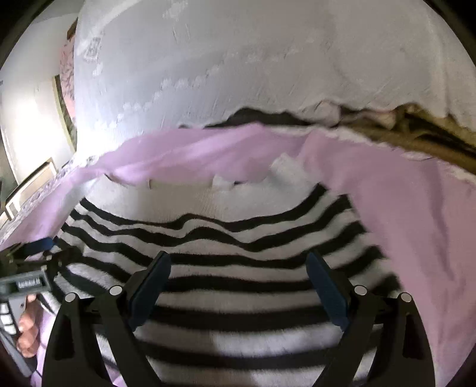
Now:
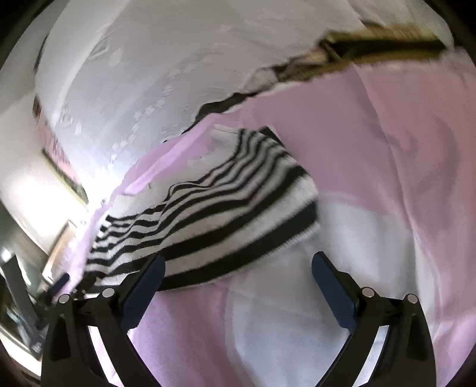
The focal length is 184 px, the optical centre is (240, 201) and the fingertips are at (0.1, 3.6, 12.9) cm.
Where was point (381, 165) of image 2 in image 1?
[438, 296]
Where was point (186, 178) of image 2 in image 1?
[211, 209]
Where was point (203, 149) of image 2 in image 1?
[237, 168]
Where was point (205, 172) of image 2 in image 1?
[244, 215]
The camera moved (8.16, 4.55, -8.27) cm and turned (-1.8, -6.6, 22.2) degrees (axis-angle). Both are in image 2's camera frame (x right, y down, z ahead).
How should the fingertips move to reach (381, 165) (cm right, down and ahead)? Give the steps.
In image 1: (438, 296)
Lens distortion: too large to triangulate
Estimated depth ≈ 12.6 cm
Right of the camera ≈ 12.6 cm
Down from the camera ≈ -3.3 cm
Offset = (right, down, depth) − fingertips = (12.6, -3.3, 12.6) − (0.1, 3.6, 12.9) = (12.5, -6.9, -0.3) cm
Between the fingers? no
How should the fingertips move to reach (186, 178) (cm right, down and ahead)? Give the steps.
In image 1: (211, 209)
Lens distortion: small
Without the rotation = (211, 209) rotated by (1.8, 6.6, -22.2) degrees = (236, 210)
Shift in x = 236 − 186 = 50 px
Pixels from centre = 236 − 240 = -4 px
Depth = (focal length × move right − pixels from centre × move ahead) ÷ shift = (184 × 8.16 − (-4) × (-8.27)) ÷ 50 = (1501.44 − 33.08) ÷ 50 = 1468.36 ÷ 50 = 29.4 cm
Right of the camera ≈ -8.9 cm
Down from the camera ≈ -3.8 cm
Offset = (right, down, depth) − fingertips = (-8.9, -3.8, 29.4) − (0.1, 3.6, 12.9) = (-9.0, -7.4, 16.5) cm
Between the fingers? no
